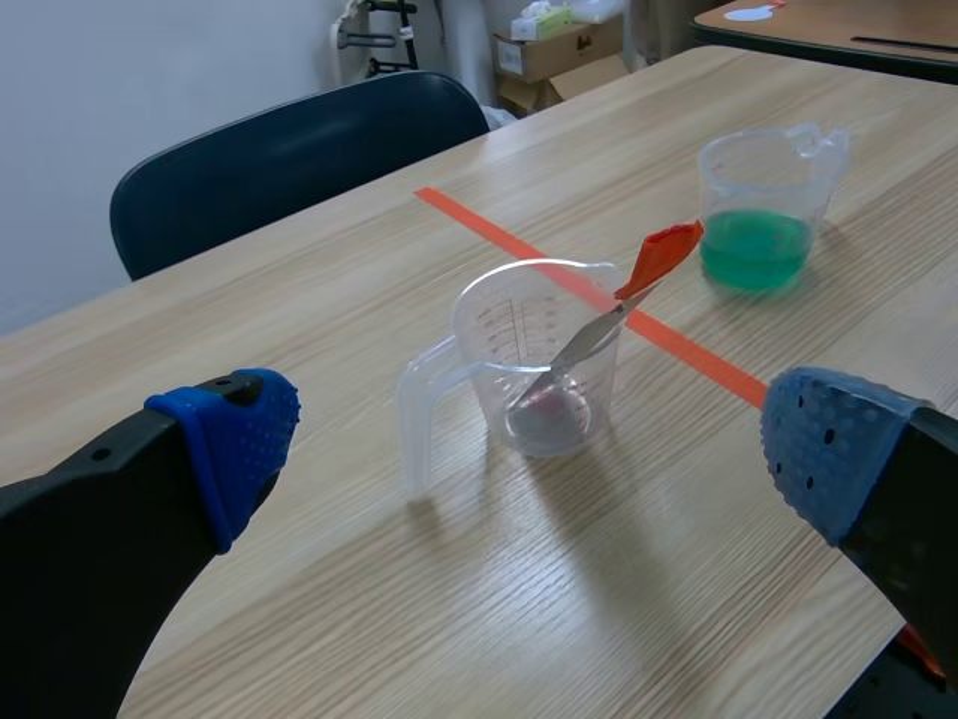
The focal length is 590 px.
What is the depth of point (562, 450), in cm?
33.3
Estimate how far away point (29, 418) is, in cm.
43.3
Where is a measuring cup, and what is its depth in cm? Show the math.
Position in the image: (803, 161)
Endpoints: (774, 129), (774, 286)
Apparent size = 286 - 129 = 157 px
Real size ≈ 11.5 cm
Depth = focal length * real size / apparent size = 590 * 11.5 / 157 = 43.2 cm
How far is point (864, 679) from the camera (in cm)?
25.0
